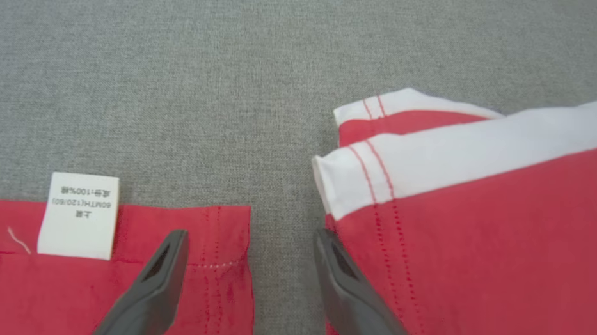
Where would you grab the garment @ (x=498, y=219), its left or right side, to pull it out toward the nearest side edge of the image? right
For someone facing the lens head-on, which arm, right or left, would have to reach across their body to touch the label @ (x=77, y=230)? left
